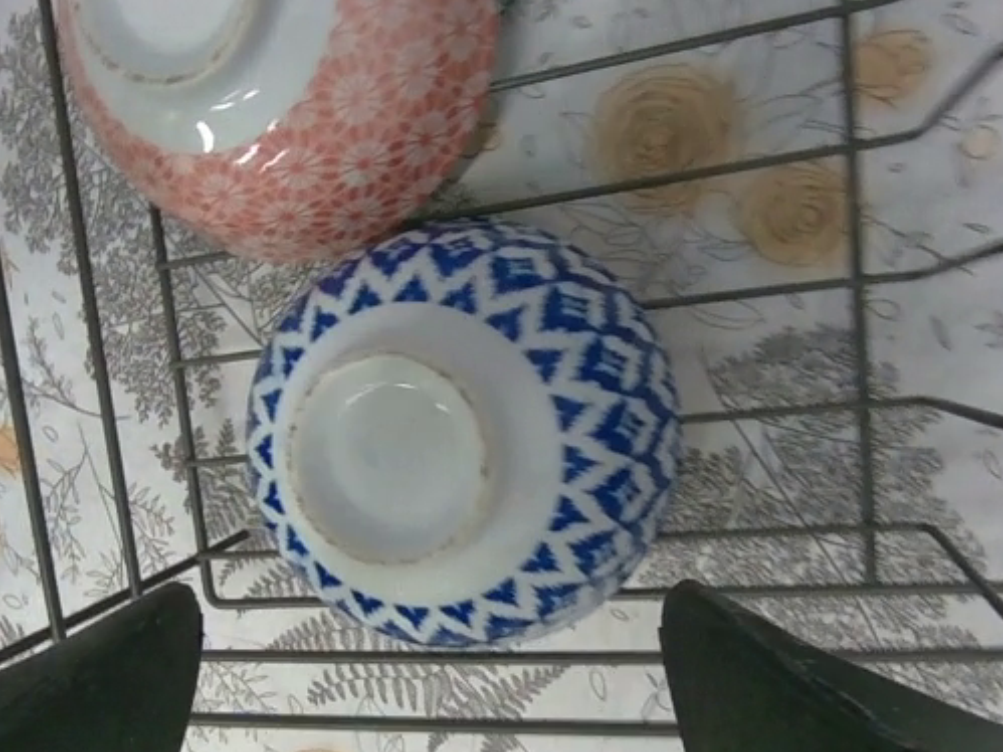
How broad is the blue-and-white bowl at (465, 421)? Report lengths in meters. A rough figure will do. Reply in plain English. 0.10 metres
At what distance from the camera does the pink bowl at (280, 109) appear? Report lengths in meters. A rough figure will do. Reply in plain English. 0.19 metres from the camera.
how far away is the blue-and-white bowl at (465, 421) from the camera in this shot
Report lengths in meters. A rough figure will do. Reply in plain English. Maybe 0.18 metres.
